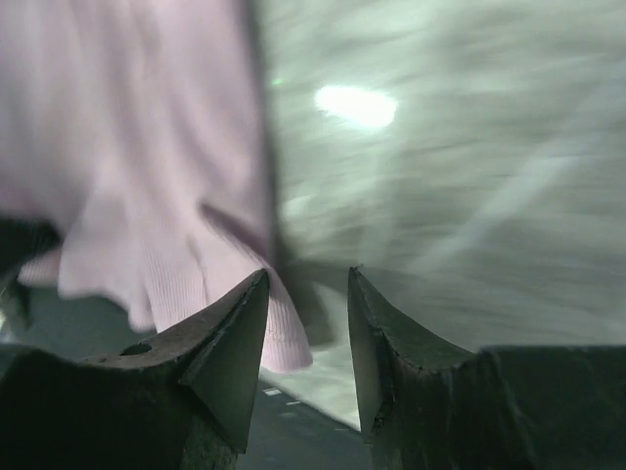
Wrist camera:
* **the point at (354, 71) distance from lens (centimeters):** 11
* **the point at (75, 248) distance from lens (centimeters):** 22
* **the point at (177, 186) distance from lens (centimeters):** 17
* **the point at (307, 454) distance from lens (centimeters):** 22
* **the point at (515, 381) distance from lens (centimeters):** 3
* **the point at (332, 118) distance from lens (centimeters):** 12
